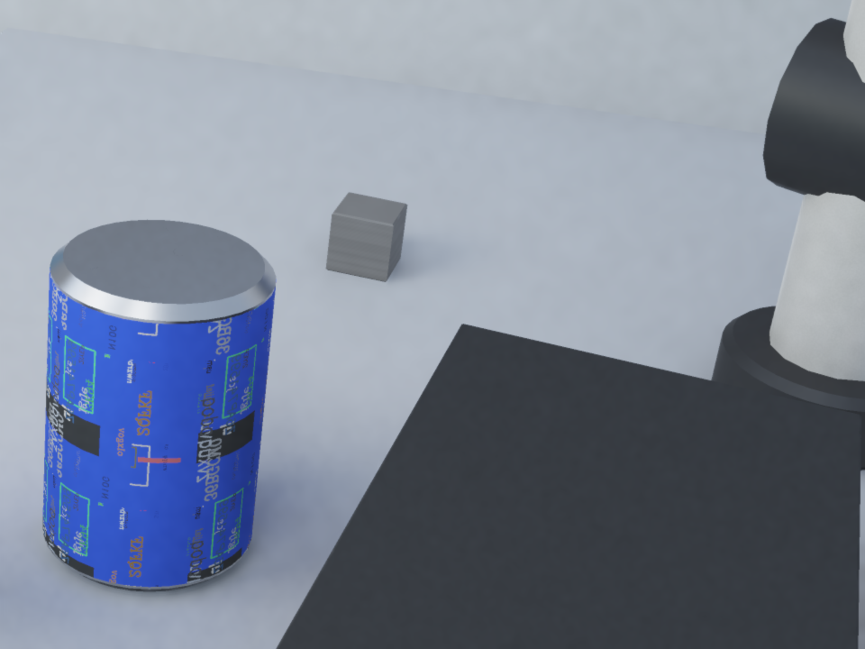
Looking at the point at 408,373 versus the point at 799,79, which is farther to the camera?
the point at 408,373

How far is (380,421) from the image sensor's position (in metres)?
0.67

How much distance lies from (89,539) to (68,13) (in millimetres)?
629

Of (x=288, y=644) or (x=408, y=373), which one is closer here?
(x=288, y=644)

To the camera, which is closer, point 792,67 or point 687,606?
point 687,606

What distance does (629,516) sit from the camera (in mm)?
449

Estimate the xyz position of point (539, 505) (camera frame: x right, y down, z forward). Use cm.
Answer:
(3.0, 5.1, 44.8)

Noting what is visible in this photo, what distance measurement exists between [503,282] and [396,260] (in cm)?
5.6

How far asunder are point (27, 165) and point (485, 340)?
0.42 m

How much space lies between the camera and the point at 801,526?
456 millimetres

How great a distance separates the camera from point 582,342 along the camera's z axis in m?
0.77

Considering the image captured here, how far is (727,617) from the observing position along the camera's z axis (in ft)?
1.35

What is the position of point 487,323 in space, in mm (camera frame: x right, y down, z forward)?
(27, -1, 770)

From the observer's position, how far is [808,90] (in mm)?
645

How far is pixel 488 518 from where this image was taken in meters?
0.44

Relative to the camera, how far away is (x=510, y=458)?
0.47 m

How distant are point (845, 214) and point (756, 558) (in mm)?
258
